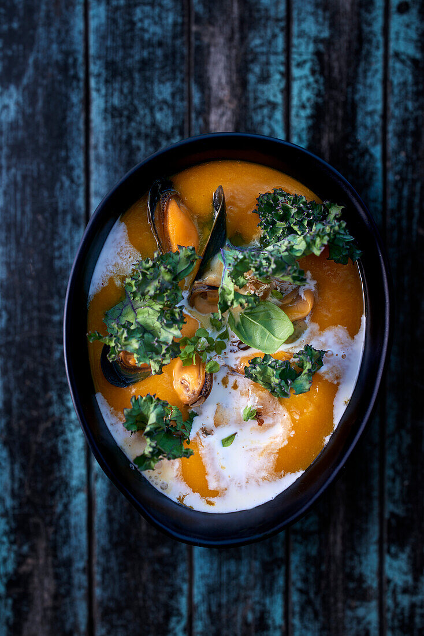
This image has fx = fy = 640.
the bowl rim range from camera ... 0.327 meters
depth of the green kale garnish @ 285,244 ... 0.301 meters
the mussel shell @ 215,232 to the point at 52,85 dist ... 0.151 meters
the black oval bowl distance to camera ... 0.337 meters
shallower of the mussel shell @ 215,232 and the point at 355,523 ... the mussel shell @ 215,232
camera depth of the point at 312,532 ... 0.390 meters
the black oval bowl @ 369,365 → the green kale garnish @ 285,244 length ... 0.085 meters
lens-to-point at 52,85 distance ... 0.384 meters
